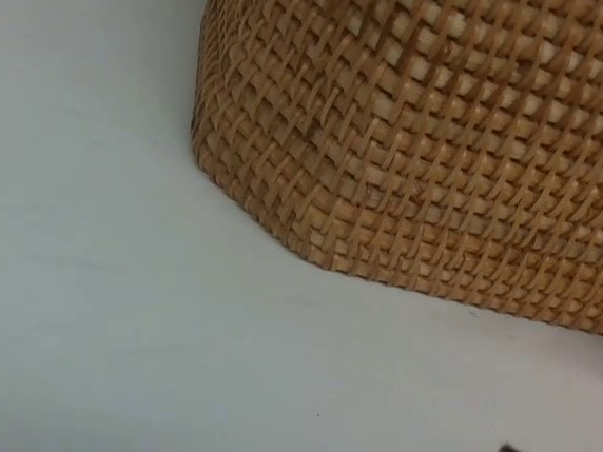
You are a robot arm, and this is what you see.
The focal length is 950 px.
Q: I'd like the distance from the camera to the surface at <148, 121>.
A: 33.3 cm
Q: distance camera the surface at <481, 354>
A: 31.3 cm
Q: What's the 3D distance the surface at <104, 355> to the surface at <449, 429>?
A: 10.3 cm
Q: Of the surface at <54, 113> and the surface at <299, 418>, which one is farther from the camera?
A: the surface at <54, 113>
